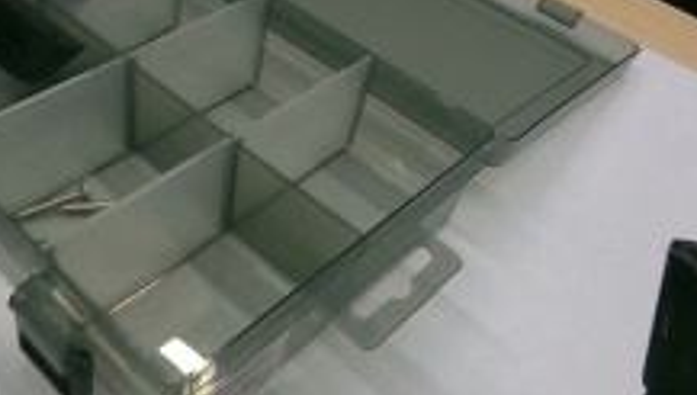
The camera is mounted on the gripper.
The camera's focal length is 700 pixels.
the spot at (685, 120) depth estimate = 32cm
depth to the spot at (236, 274) = 21cm
the spot at (162, 239) distance from lens = 20cm
